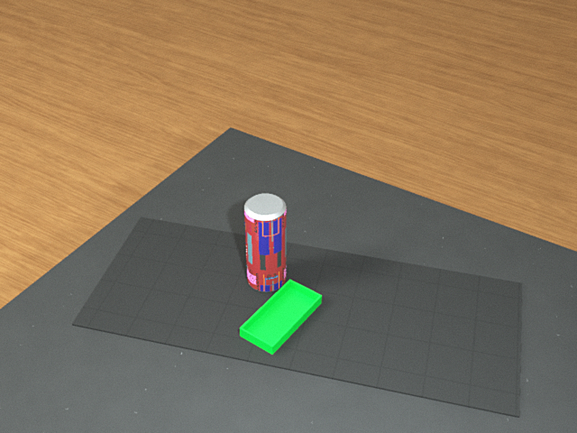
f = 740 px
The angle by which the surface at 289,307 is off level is 0 degrees.
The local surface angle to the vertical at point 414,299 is 90 degrees.
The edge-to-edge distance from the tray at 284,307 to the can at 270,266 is 7 mm.
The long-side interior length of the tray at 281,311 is 104 mm.
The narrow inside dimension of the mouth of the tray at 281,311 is 47 mm.
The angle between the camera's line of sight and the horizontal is 40 degrees.
